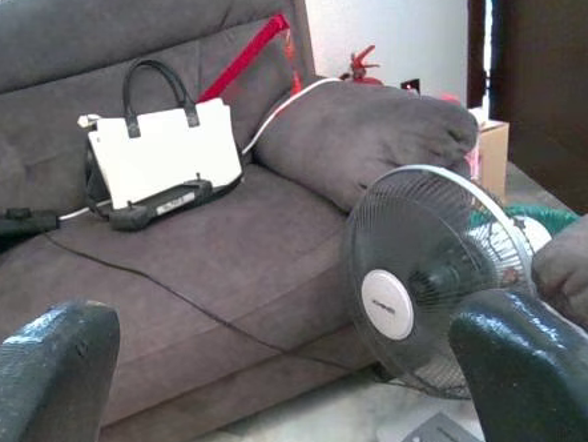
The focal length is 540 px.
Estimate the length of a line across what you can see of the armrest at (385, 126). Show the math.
Physical size ≈ 37.3 cm
Edge pixels: (276, 171), (447, 101)
Apparent size = √((447 − 276)² + (171 − 101)²) = 185 px
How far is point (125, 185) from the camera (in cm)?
110.2
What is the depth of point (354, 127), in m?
0.98
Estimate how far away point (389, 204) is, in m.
0.76
